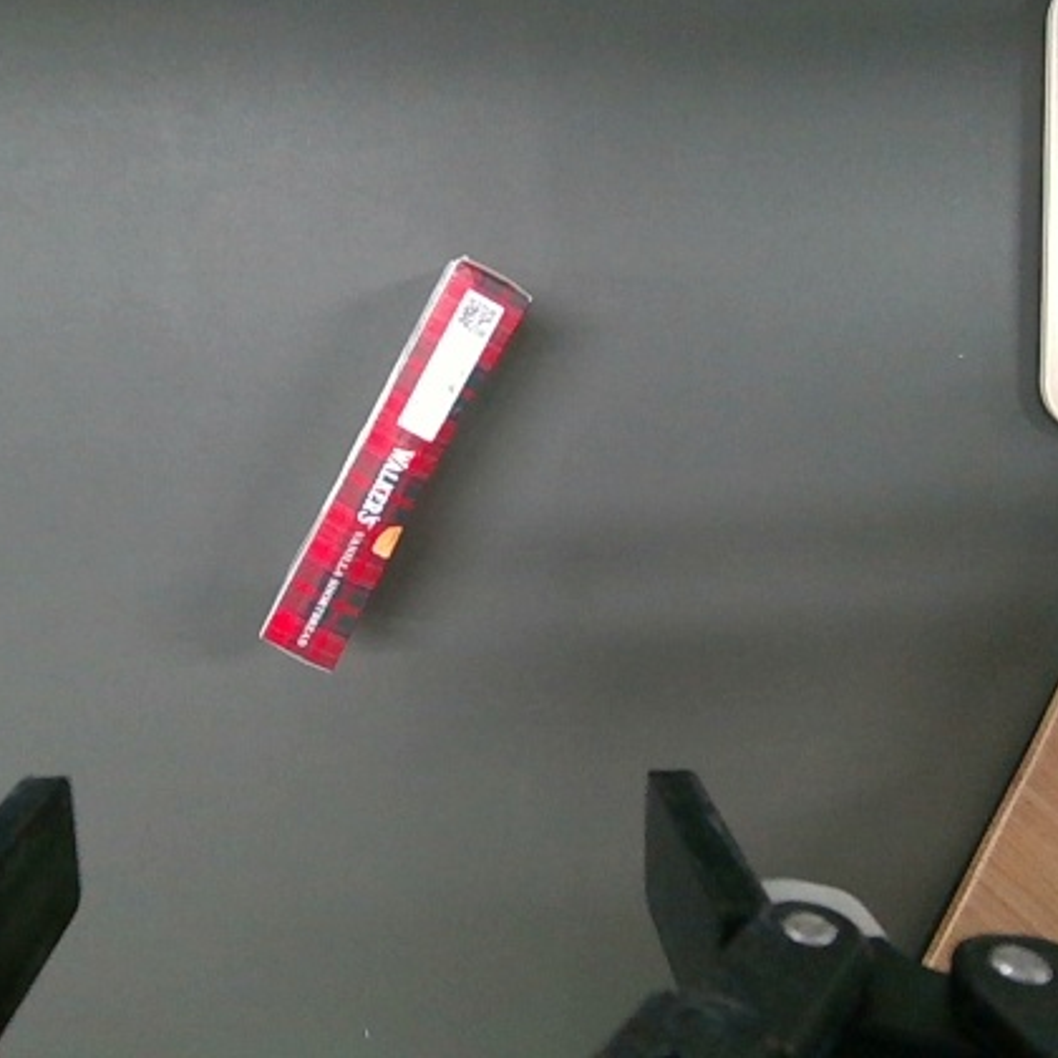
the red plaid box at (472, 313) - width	4 cm
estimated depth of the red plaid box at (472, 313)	46 cm
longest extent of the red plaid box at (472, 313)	21 cm
